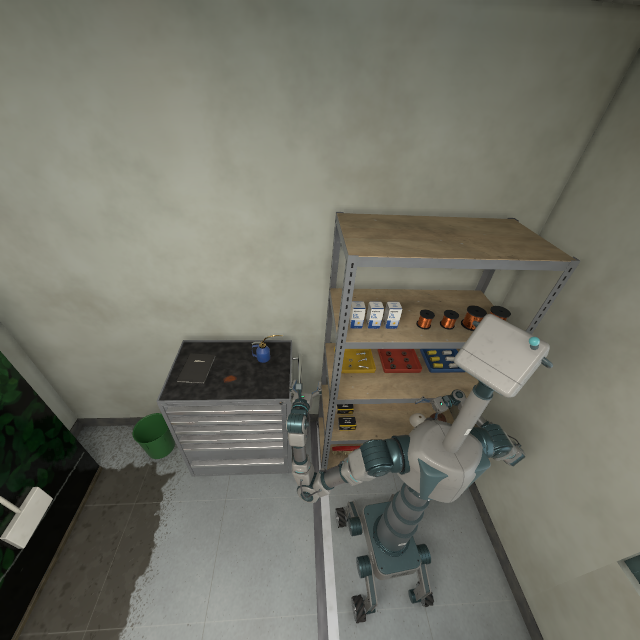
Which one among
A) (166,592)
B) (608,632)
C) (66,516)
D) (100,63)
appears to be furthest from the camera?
(66,516)

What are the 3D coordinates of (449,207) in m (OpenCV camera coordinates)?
(0.637, -0.553, 1.472)

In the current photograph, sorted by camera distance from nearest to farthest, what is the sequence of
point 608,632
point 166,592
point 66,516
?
point 608,632 < point 166,592 < point 66,516

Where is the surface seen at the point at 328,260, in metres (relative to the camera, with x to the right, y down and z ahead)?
(0.046, -0.321, 1.616)

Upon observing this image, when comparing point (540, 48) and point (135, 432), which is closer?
point (540, 48)

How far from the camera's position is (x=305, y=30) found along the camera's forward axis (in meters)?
1.047

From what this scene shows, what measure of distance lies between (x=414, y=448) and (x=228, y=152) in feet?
4.489

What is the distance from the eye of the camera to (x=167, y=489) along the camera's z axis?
2.090 m

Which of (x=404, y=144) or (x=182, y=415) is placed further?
(x=182, y=415)

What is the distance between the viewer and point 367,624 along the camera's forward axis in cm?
162.4

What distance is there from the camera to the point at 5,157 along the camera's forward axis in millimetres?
1233

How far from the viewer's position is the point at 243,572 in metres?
1.765

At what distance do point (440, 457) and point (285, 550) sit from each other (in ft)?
4.772

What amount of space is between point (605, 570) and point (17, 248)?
302.4 cm

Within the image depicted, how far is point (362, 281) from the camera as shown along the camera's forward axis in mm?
1713

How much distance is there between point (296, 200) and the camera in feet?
4.622

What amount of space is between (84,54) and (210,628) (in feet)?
8.621

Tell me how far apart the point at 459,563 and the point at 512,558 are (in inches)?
11.93

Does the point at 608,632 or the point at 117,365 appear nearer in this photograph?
the point at 608,632

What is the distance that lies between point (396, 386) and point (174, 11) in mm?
1826

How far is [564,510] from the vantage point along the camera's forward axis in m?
1.432

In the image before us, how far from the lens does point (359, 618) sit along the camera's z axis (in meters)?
1.586

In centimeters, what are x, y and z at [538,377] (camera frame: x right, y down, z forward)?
(116.0, 30.5, 159.0)
